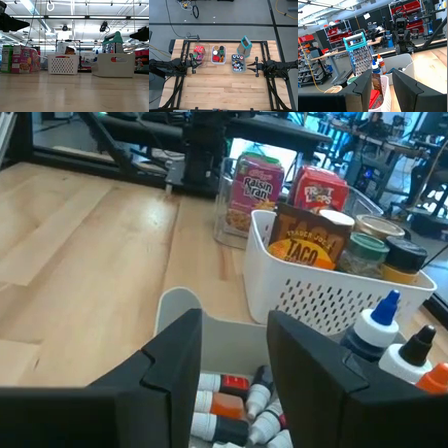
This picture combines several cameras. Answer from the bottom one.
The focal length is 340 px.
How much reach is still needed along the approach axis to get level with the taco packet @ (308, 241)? The taco packet @ (308, 241): 247 mm.
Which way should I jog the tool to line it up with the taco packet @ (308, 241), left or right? Hmm, right.
